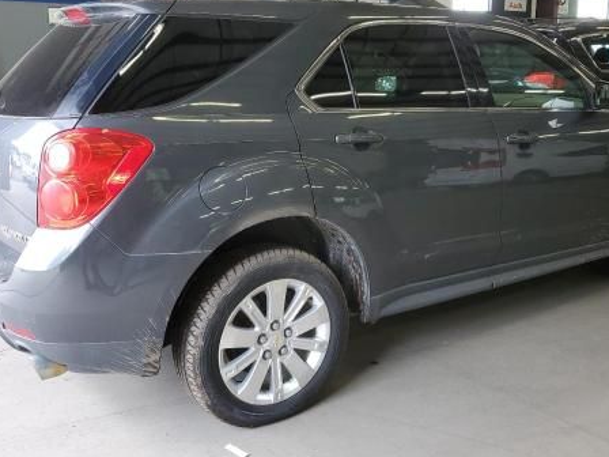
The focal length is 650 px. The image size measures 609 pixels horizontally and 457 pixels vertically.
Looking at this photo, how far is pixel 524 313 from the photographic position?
3380mm

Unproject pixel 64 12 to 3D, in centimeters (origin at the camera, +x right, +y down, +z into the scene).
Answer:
(-93, -84, 253)

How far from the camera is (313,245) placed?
2592 mm

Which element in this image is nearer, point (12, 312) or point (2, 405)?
point (12, 312)

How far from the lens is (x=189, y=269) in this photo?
210 cm

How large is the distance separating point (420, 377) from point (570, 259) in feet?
3.58

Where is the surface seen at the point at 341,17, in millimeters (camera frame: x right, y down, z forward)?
(144, -814, 2453)

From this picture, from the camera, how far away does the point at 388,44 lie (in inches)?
101

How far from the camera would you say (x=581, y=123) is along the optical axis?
3.10 m

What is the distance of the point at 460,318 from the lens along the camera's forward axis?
3318 millimetres

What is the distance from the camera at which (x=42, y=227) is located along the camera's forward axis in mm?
2018

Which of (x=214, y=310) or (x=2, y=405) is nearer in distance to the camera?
(x=214, y=310)

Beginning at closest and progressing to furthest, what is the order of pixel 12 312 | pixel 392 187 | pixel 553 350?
pixel 12 312, pixel 392 187, pixel 553 350

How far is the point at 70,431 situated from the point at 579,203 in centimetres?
247

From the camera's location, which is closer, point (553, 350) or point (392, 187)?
point (392, 187)

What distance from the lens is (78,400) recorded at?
2596 mm

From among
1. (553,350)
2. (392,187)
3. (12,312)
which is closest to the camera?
(12,312)

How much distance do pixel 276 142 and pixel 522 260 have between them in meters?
1.45

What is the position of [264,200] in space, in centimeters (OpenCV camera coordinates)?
(-13, -9, 218)

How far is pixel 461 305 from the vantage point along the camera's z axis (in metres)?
3.49

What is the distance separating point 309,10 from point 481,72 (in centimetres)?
88

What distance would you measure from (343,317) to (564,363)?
1.08 metres

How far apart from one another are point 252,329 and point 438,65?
134 centimetres
